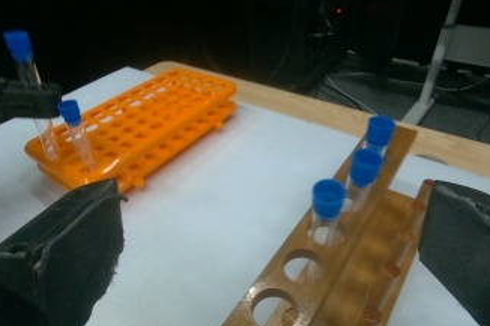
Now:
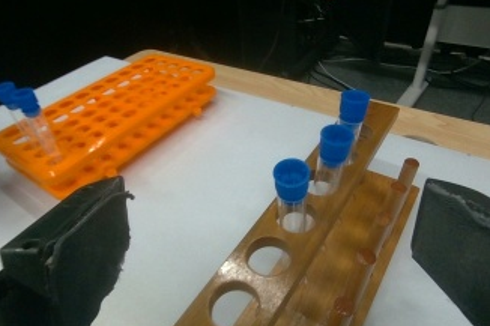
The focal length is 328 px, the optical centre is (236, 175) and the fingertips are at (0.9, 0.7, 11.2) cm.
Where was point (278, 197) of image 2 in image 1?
[313, 213]
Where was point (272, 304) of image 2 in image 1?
[310, 309]
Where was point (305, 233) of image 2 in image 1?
[335, 246]
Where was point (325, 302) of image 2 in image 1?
[347, 311]
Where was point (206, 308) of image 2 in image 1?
[249, 312]
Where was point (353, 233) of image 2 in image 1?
[372, 247]
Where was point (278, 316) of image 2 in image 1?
[314, 320]
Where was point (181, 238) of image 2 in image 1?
[206, 246]
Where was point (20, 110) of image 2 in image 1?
[62, 119]
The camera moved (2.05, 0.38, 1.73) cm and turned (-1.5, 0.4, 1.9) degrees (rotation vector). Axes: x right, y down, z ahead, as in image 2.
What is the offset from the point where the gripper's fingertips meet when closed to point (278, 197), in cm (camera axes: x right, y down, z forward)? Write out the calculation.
Match in image 1: (313, 213)
Lens distortion: small
Without the rotation = (313, 213) rotated by (1.5, -0.4, -1.9) degrees = (311, 202)
Shift in x = 311 - 278 = 33 px
Pixels from centre = 311 - 236 = 75 px
Depth = (focal length * move right - pixels from centre * move ahead) / shift = (328 * 2.05 - 75 * 1.73) / 33 = (672.4 - 129.75) / 33 = 542.65 / 33 = 16.4 cm
Right of the camera = (x - centre x) * depth / focal length = (278 - 236) * 16.4 / 328 = 2.1 cm
Down from the camera = (y - centre y) * depth / focal length = (197 - 175) * 16.4 / 328 = 1.1 cm
From the fingertips = (right, down, depth) - fingertips = (2.1, 1.1, 16.4) - (0.9, 0.7, 11.2) = (1.2, 0.4, 5.2) cm
If I closed now, would that point be between the fingertips? no
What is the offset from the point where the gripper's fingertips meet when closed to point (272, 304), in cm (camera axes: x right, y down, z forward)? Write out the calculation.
Match in image 1: (310, 309)
Lens distortion: small
Without the rotation = (310, 309) rotated by (1.5, -0.4, -1.9) degrees = (311, 296)
Shift in x = 311 - 272 = 39 px
Pixels from centre = 311 - 236 = 75 px
Depth = (focal length * move right - pixels from centre * move ahead) / shift = (328 * 2.05 - 75 * 1.73) / 39 = (672.4 - 129.75) / 39 = 542.65 / 39 = 13.9 cm
Right of the camera = (x - centre x) * depth / focal length = (272 - 236) * 13.9 / 328 = 1.5 cm
Down from the camera = (y - centre y) * depth / focal length = (304 - 175) * 13.9 / 328 = 5.5 cm
From the fingertips = (right, down, depth) - fingertips = (1.5, 5.5, 13.9) - (0.9, 0.7, 11.2) = (0.6, 4.8, 2.7) cm
If I closed now, would that point be between the fingertips? no
